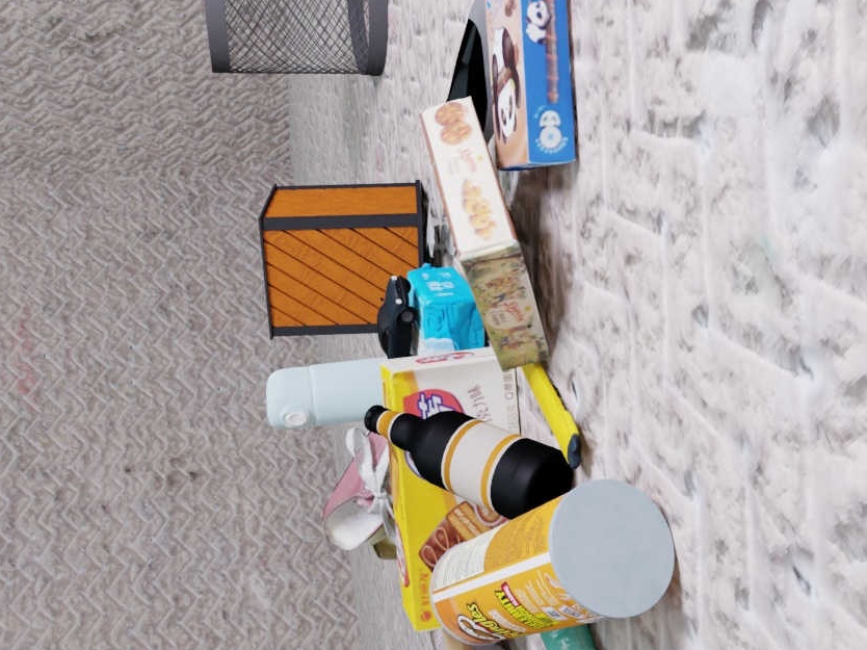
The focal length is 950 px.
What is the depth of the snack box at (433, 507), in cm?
83.4
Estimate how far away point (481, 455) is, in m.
0.696
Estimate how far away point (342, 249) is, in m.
1.022
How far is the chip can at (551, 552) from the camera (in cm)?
61.0
